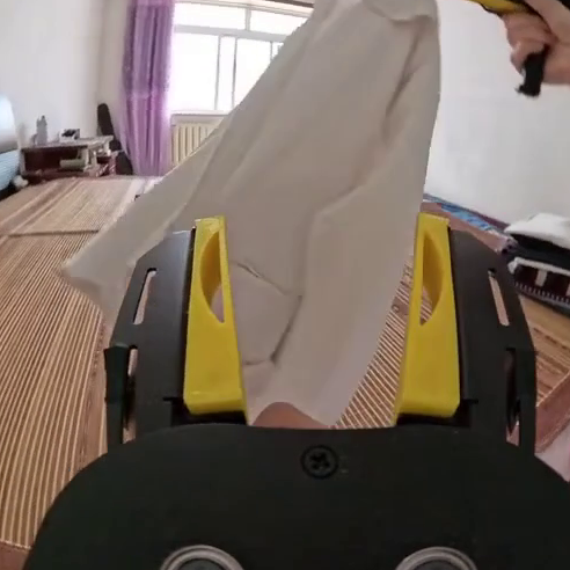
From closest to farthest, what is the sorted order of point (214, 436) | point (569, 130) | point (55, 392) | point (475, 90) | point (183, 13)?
point (214, 436)
point (55, 392)
point (569, 130)
point (475, 90)
point (183, 13)

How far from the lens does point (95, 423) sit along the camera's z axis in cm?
44.0

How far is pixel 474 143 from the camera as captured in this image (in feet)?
9.198

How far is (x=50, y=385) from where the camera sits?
483 mm

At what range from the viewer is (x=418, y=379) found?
70mm

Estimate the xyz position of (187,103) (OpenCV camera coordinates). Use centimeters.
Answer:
(-136.5, -233.6, 380.8)

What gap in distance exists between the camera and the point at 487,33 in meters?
2.192

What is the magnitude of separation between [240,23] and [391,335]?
4665mm

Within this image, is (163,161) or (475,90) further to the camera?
(163,161)

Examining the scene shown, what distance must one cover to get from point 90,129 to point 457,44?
4460 millimetres

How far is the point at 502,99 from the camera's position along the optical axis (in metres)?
2.329

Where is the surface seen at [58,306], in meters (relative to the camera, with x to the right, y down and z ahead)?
(-0.528, 0.074, 0.677)

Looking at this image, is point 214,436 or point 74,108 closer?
point 214,436

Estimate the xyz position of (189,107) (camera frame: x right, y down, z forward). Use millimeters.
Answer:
(-1335, -2298, 3838)

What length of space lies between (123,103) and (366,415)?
171.74 inches

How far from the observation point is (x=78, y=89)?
8.984 feet

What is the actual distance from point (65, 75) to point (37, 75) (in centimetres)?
64.3

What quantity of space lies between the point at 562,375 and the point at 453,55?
3.754m

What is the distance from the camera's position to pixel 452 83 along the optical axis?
2.853 meters

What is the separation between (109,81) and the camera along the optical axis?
329.3 centimetres

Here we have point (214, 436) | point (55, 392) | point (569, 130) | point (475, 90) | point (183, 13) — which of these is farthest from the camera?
point (183, 13)

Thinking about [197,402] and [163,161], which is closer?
[197,402]

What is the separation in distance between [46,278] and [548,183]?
3.342 m
